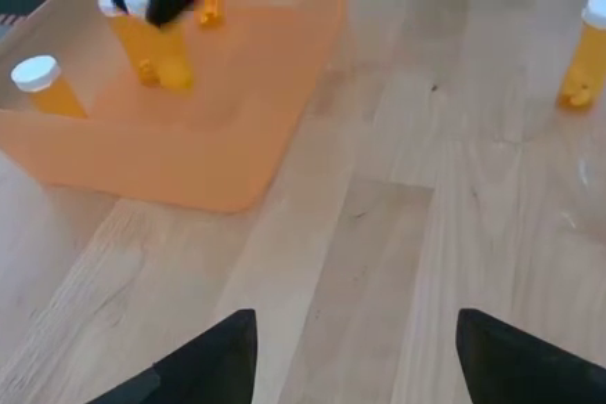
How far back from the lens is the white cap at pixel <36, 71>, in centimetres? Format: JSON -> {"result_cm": 25.6}
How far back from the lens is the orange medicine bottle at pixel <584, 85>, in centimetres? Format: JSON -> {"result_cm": 26.8}
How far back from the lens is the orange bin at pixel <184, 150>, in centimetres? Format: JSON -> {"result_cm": 21.5}
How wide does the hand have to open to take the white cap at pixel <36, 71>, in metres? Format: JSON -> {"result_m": 0.025}
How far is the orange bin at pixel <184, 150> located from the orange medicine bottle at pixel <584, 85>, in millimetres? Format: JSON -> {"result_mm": 237}
